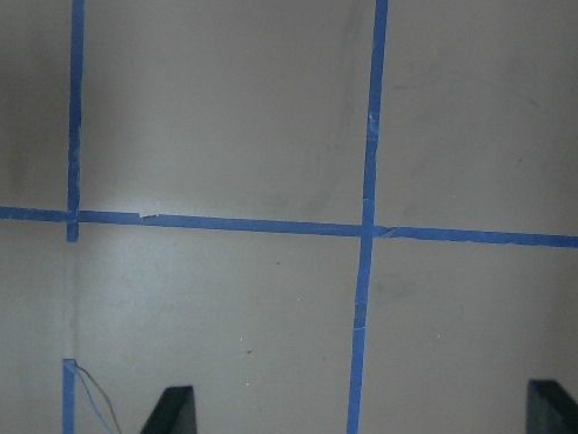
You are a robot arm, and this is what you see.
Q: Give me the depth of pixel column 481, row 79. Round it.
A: approximately 44cm
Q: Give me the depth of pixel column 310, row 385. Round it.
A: approximately 48cm
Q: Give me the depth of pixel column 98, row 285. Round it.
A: approximately 47cm
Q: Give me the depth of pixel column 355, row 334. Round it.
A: approximately 47cm
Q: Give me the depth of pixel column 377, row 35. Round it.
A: approximately 44cm
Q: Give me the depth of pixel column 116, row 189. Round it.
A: approximately 46cm
